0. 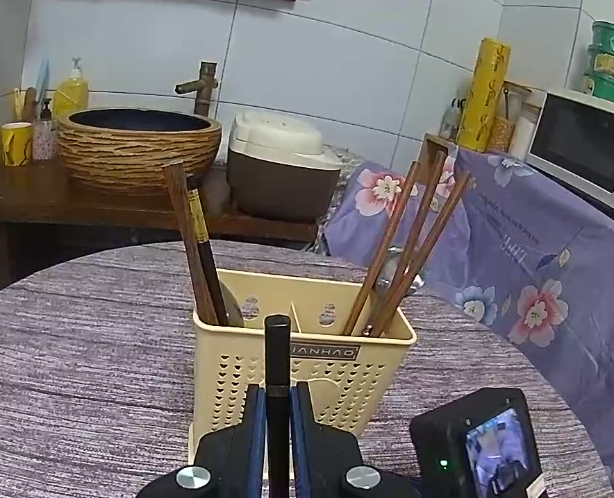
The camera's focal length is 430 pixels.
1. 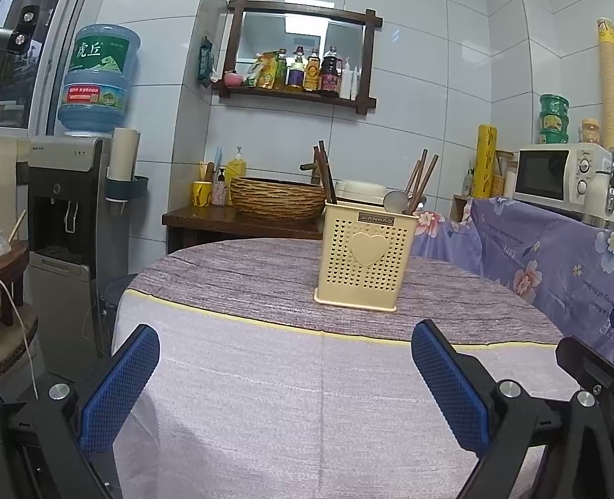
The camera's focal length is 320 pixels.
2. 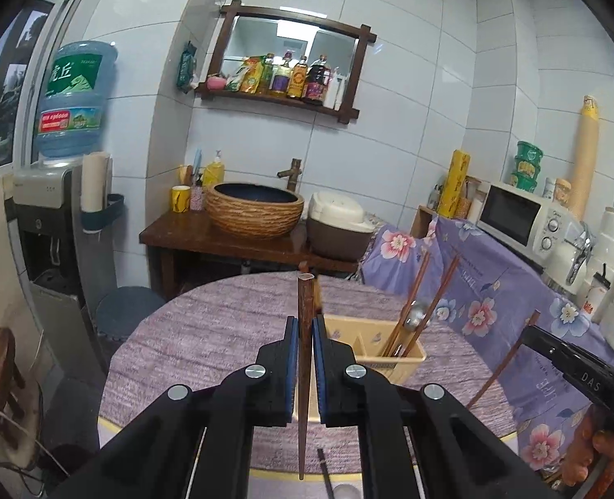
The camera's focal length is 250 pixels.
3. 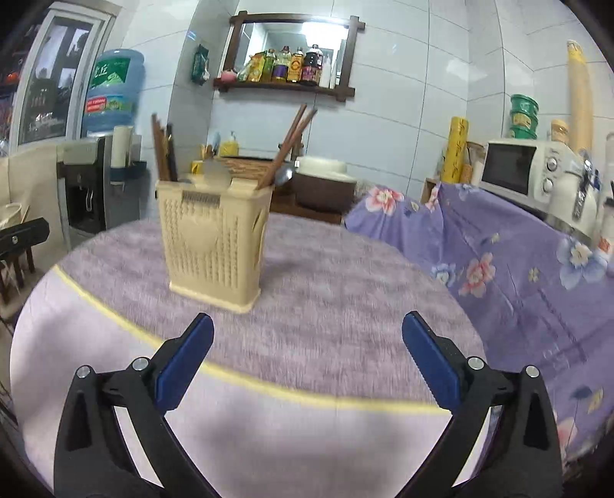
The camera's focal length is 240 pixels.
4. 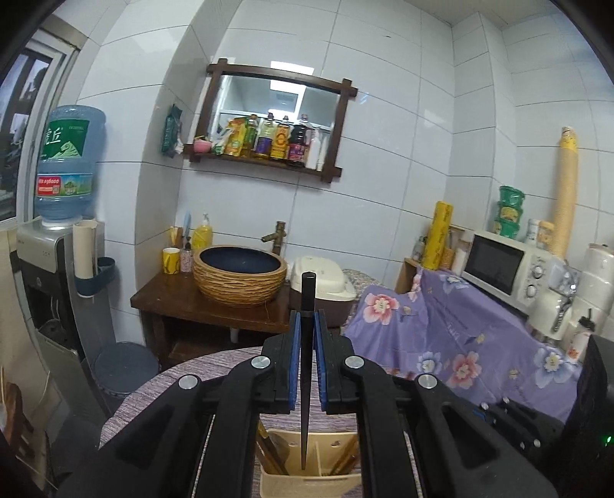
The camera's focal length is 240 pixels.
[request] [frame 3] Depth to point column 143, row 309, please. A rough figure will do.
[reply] About 25 cm.
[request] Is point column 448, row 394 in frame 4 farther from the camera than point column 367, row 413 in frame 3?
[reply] No.
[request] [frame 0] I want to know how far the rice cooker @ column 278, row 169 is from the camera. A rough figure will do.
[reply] About 78 cm.
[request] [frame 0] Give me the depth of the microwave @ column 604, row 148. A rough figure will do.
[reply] About 81 cm.
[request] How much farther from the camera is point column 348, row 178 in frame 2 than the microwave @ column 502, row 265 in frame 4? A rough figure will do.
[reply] 51 cm.
